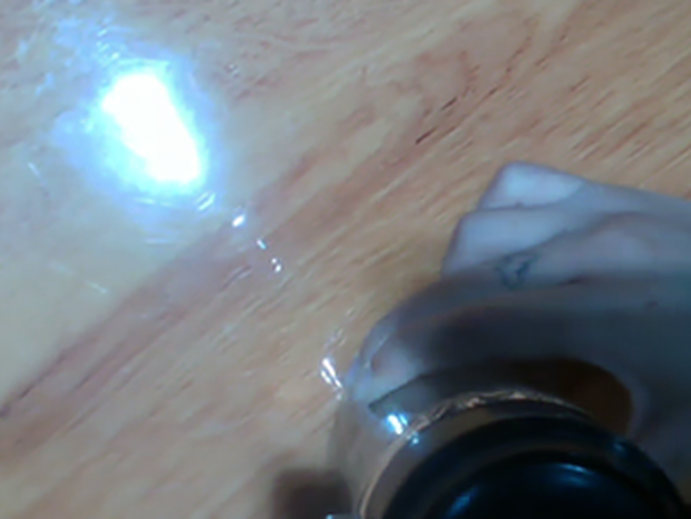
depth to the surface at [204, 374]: 29.5cm
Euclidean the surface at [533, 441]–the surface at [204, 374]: 13.5cm
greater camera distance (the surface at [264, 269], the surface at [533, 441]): The surface at [264, 269]
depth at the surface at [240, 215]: 29.3cm
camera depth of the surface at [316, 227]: 29.5cm
